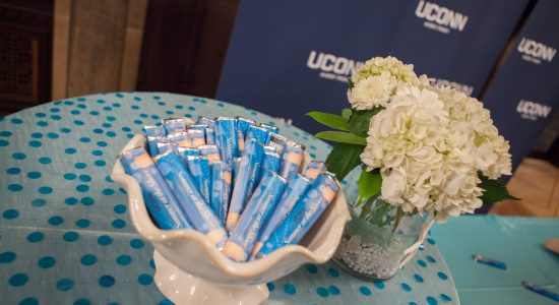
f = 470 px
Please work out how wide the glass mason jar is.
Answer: around 11.9 cm
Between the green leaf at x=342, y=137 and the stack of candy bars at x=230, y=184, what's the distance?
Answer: around 16.9 cm
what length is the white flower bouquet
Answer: around 26.2 cm
